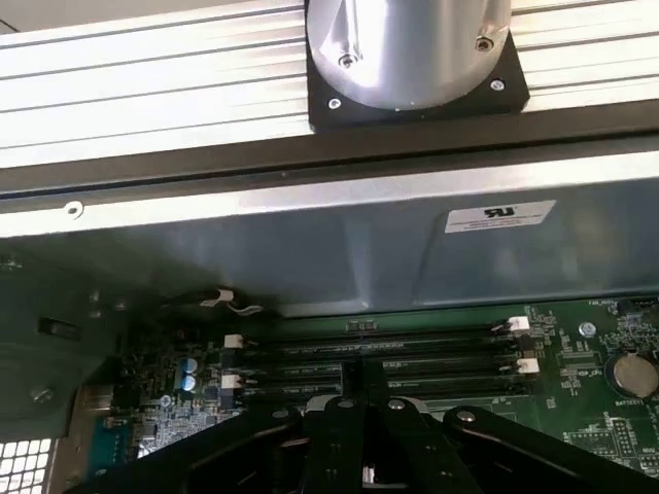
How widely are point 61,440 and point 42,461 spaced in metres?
0.01

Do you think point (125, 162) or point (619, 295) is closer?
point (125, 162)

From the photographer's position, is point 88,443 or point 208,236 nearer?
point 208,236

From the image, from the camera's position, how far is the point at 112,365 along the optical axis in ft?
0.72

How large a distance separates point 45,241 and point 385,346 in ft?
0.53

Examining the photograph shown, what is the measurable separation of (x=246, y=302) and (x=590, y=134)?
16.7 cm

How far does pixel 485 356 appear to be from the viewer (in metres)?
0.21

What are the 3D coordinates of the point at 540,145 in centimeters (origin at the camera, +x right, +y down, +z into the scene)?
(4.5, -2.3, 8.6)

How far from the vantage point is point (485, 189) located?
0.08 metres

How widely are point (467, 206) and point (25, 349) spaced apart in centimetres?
15.8

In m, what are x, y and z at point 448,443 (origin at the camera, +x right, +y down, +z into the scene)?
(0.027, 0.044, 0.093)

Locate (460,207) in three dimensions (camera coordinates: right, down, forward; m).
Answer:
(0.037, -0.012, 0.114)

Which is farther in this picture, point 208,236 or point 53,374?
point 53,374

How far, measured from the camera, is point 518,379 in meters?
0.20

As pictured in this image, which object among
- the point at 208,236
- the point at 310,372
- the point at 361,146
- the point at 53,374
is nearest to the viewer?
the point at 361,146

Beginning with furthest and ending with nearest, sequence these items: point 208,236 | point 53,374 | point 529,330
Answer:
1. point 529,330
2. point 53,374
3. point 208,236

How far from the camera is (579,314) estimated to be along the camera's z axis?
0.21m

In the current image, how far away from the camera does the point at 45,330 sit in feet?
0.50

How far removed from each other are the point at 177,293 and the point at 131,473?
111 mm

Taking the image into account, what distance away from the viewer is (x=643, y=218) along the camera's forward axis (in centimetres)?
12.8

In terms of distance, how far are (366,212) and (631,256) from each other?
0.12m

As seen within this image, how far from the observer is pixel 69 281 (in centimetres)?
15.7

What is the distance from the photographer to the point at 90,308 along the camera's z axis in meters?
0.17
